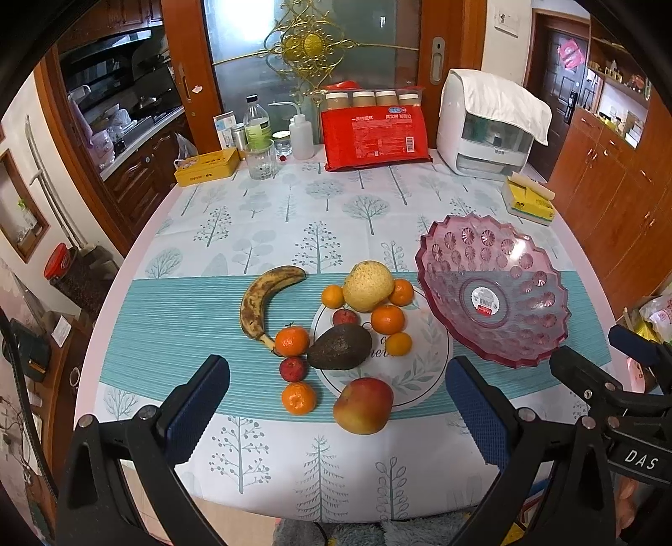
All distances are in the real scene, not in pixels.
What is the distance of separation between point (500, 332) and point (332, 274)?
0.289 m

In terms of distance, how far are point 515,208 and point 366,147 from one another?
0.397 m

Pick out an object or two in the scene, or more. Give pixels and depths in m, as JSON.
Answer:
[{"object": "red package", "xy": [376, 137], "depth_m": 0.558}, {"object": "white round mat", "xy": [424, 349], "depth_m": 0.341}, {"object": "white appliance", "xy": [489, 130], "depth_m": 0.484}, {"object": "spotted banana", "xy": [263, 300], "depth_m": 0.374}, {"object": "yellow tissue pack", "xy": [528, 198], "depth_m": 0.474}, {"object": "yellow tin", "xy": [207, 167], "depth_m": 0.607}]

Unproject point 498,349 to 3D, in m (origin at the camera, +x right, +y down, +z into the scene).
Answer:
(0.218, 0.086, 0.287)

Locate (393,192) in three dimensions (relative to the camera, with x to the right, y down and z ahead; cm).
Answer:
(13.6, -21.2, 55.6)

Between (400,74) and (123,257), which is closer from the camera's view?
(400,74)

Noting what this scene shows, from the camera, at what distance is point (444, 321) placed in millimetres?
291

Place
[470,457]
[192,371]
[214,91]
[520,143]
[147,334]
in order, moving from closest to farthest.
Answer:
[470,457] < [192,371] < [147,334] < [520,143] < [214,91]

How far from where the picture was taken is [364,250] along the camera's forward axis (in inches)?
17.79

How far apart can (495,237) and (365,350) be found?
1.055 ft

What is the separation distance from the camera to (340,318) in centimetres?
34.7

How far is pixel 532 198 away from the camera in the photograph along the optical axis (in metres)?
0.473

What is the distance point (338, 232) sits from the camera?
18.94 inches

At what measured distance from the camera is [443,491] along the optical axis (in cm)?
22.2

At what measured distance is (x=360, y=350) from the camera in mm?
306

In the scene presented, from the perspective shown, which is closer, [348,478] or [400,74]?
[348,478]

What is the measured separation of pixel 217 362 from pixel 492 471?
35.8 cm

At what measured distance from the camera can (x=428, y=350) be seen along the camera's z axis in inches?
13.38
